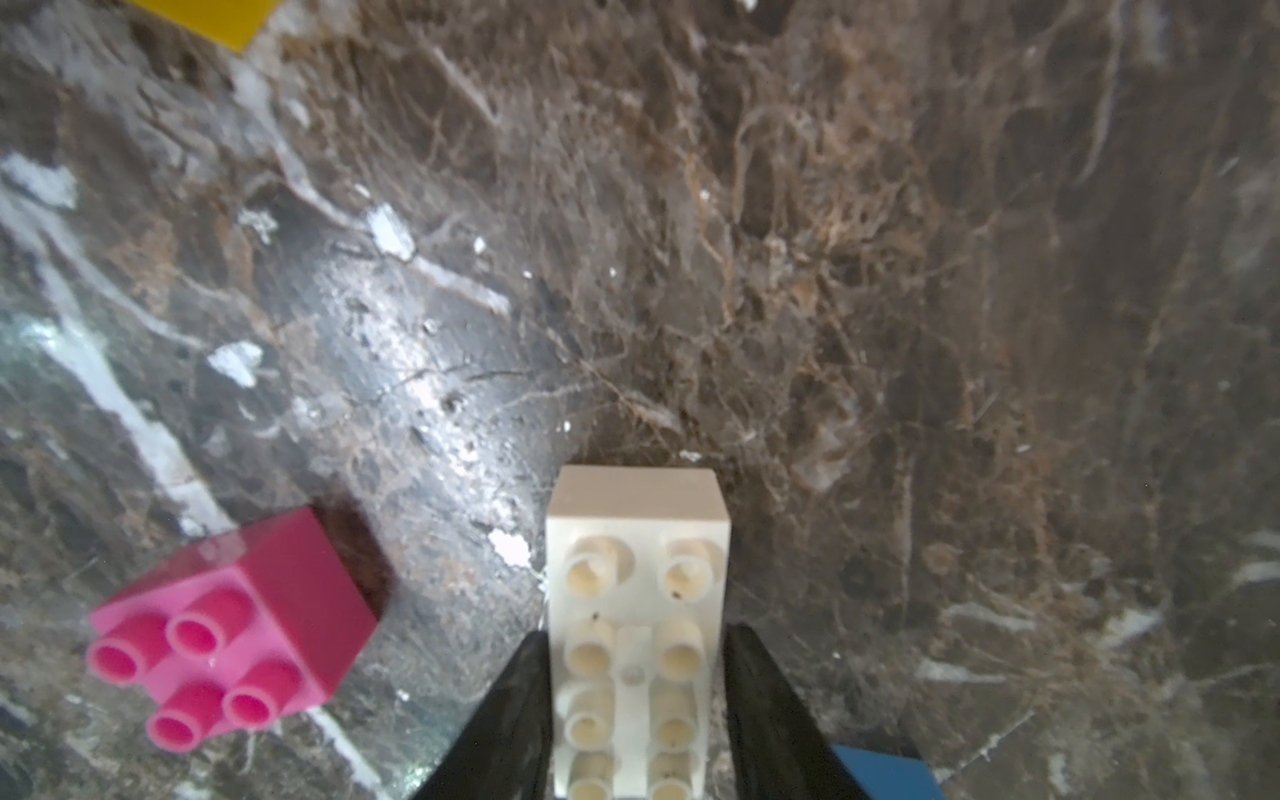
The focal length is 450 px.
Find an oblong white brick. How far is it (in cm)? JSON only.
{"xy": [638, 555], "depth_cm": 7.8}
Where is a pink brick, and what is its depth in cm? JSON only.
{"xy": [228, 628], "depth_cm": 7.8}
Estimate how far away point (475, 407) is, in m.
0.090
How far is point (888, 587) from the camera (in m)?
0.104
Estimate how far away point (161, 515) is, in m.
0.096
